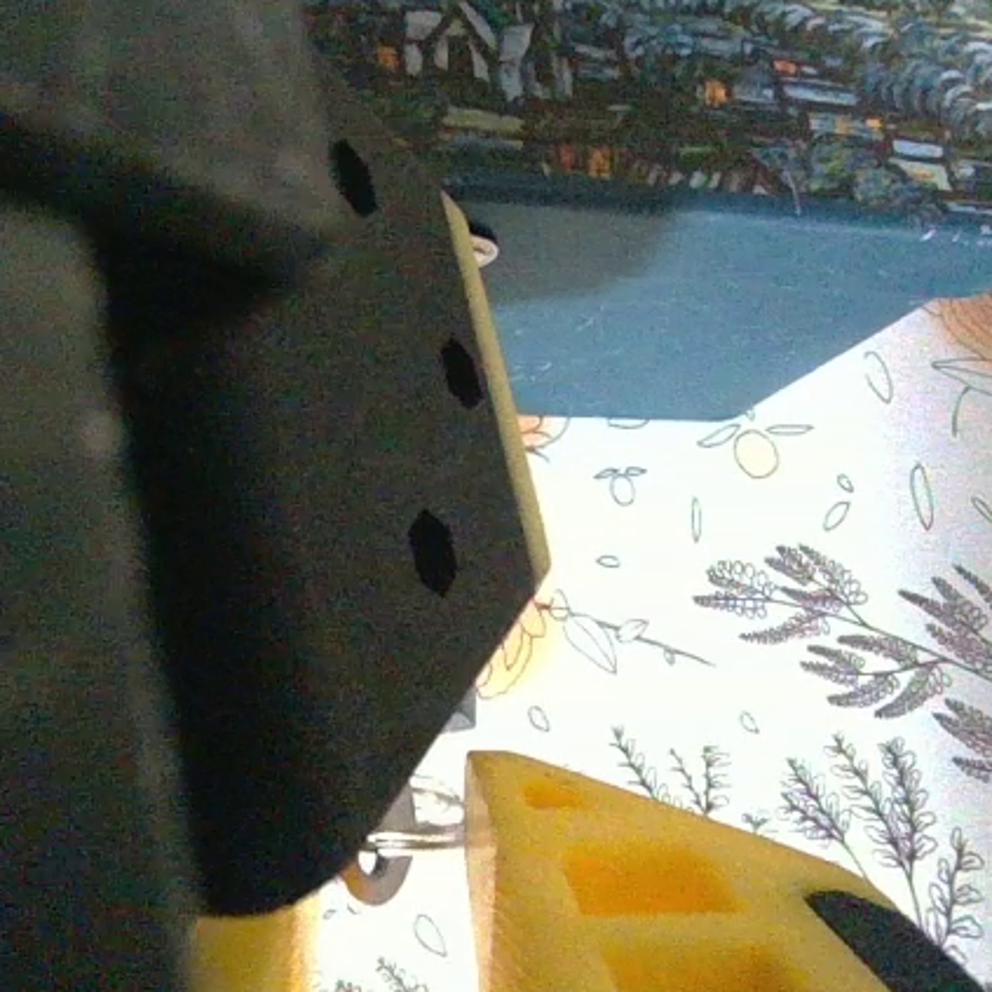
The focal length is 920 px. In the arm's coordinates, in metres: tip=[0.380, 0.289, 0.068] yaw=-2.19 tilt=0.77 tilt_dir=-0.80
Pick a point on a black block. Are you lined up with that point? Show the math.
Black block: at (329, 519)
Where the gripper would land, going straight down: (333, 780)
Offset right in the picture ≈ -0.011 m
Offset up in the picture ≈ 0.018 m
Picture right, in the arm's axes = (cos(yaw), sin(yaw)) = (cos(-2.19), sin(-2.19)) = (-0.580, -0.814)
Picture up, in the arm's axes = (-sin(yaw), cos(yaw)) = (0.814, -0.580)
Move = offset right * picture right + offset up * picture up = -0.011 * (-0.580, -0.814) + 0.018 * (0.814, -0.580) = (0.021, -0.001) m
New position = tip + move = (0.380, 0.289) + (0.021, -0.001) = (0.401, 0.288) m
Length of the move = sqrt(0.021^2 + (-0.001)^2) = 0.021 m
Lined up (within 0.02 m)? 0.021 >= 0.02, so no
